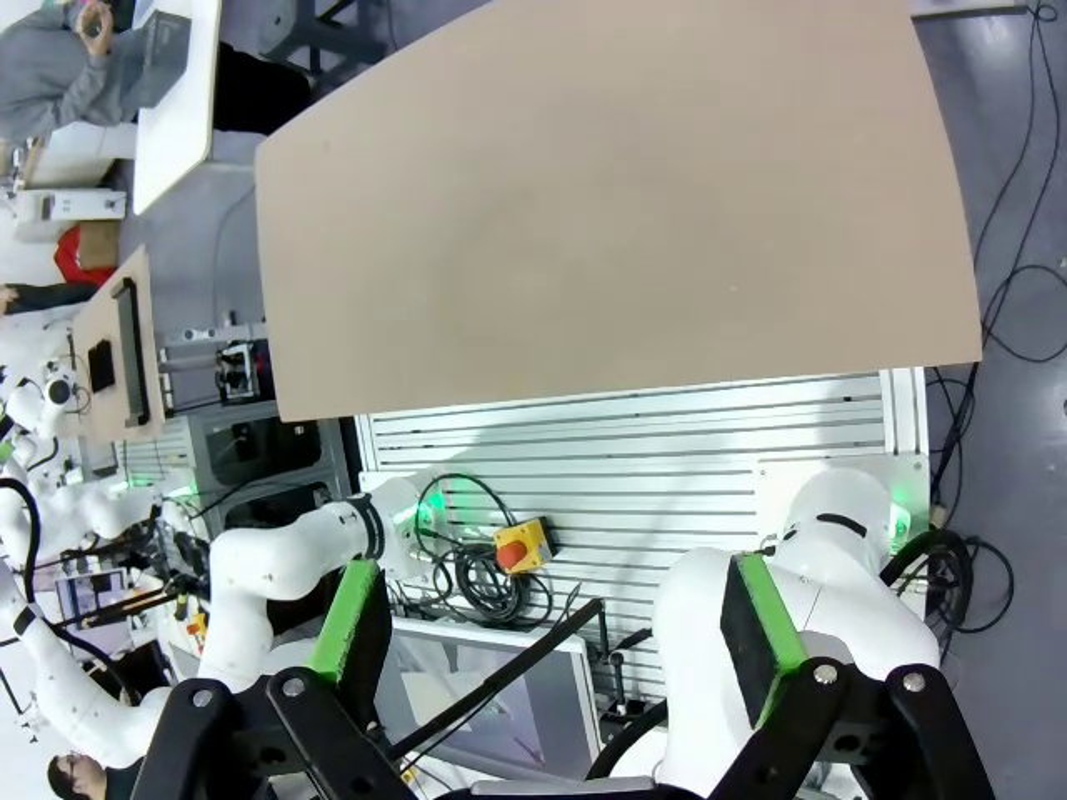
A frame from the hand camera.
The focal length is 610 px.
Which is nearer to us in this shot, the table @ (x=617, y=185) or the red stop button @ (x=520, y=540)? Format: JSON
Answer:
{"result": "table"}
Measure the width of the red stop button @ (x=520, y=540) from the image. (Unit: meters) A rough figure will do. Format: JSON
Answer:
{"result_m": 0.09}
